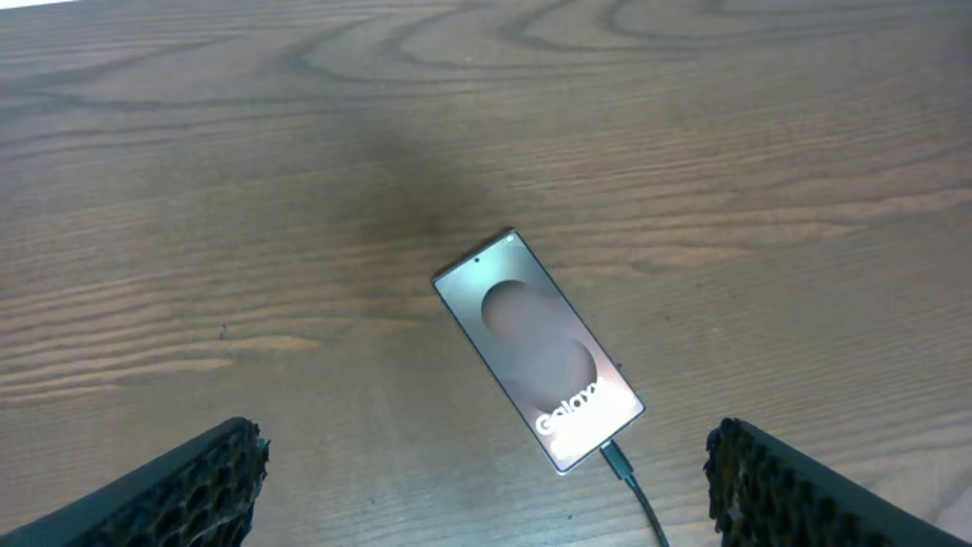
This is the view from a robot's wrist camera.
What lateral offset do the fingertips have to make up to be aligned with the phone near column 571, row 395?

5.7 cm right.

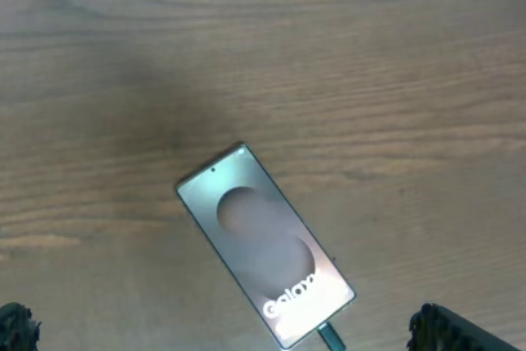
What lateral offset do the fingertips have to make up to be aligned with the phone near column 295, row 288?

5.7 cm right.

